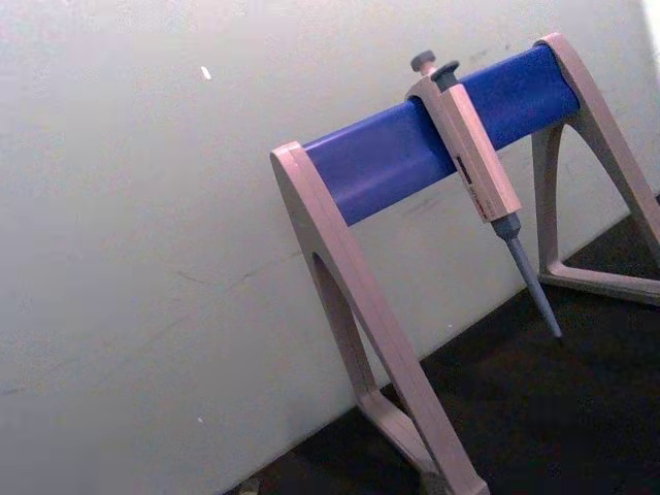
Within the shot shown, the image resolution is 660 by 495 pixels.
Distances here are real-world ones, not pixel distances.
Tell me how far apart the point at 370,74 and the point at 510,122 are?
0.543ft

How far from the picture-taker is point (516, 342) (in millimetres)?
437

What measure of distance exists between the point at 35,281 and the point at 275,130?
0.253m

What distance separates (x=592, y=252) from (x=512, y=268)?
0.111 metres

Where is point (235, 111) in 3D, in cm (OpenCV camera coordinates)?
(-9.1, -12.3, 38.5)

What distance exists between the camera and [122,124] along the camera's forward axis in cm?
35.3

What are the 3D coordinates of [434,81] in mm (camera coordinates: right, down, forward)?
(72, -112, 285)

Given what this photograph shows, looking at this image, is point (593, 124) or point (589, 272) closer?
point (593, 124)

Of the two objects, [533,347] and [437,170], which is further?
[533,347]

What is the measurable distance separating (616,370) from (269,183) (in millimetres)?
356

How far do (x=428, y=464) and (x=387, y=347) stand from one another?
0.421ft

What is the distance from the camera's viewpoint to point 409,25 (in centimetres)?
43.8

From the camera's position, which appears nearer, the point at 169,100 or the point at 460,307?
the point at 169,100

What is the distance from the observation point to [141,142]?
1.184 ft

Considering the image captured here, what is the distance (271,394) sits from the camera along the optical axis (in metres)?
0.438

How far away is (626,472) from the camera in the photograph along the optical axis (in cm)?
27.2

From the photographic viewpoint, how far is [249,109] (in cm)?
38.9

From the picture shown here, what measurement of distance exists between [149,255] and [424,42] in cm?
36.7

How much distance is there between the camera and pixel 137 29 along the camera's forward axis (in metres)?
0.348

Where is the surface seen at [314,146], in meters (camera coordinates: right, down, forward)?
(-0.013, -0.067, 0.289)

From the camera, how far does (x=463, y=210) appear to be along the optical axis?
0.485 meters
